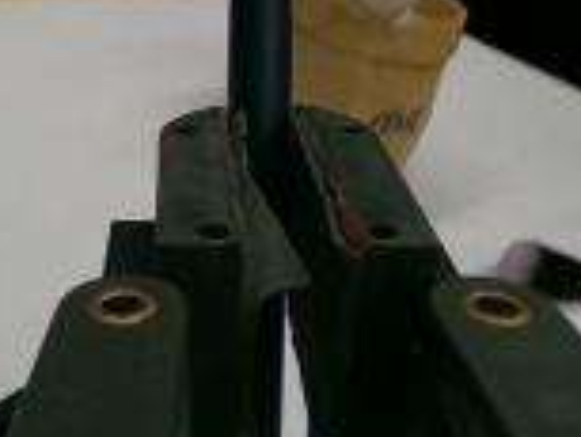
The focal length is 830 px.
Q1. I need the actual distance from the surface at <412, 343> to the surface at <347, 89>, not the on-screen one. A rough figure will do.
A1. 27 centimetres

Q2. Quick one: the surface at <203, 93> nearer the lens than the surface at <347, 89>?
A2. No

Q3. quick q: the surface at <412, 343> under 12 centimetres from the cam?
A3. Yes

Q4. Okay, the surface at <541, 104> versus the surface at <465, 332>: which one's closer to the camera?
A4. The surface at <465, 332>

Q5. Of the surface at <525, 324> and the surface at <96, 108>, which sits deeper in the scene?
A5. The surface at <96, 108>

